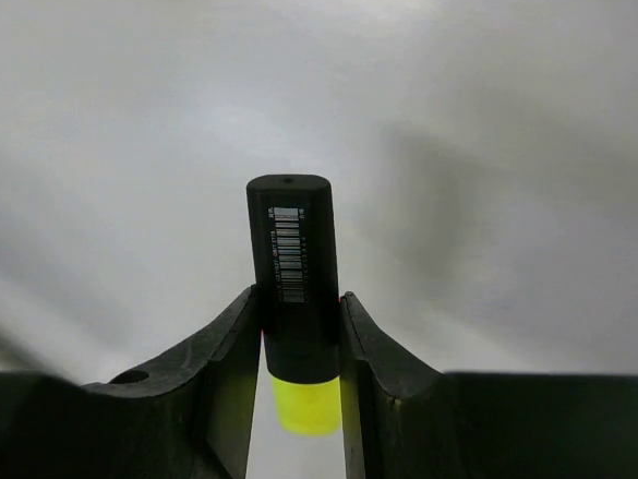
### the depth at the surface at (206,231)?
about 256 mm

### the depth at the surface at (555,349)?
about 205 mm

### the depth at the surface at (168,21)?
about 198 mm

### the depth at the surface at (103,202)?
about 279 mm

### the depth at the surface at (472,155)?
about 176 mm

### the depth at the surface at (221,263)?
about 263 mm

